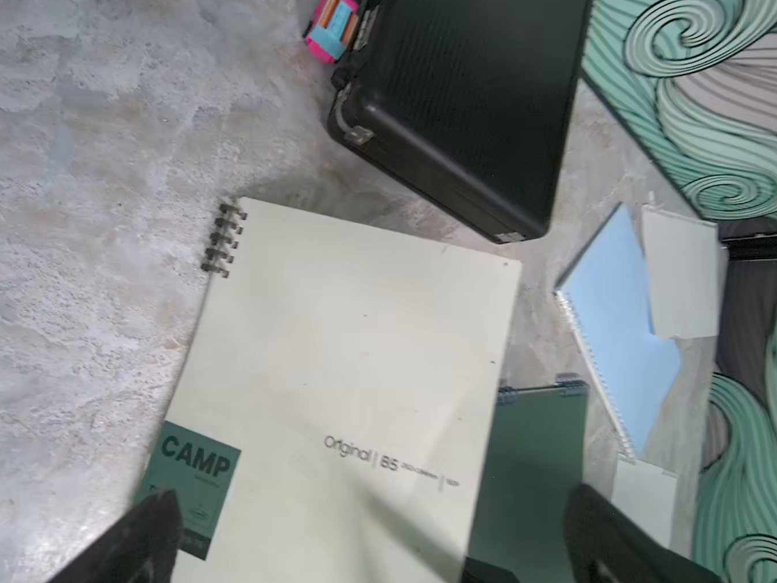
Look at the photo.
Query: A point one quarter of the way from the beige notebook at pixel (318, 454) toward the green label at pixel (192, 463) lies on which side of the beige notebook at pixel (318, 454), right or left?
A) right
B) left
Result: B
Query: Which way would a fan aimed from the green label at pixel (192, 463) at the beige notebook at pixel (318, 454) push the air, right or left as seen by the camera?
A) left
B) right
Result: B
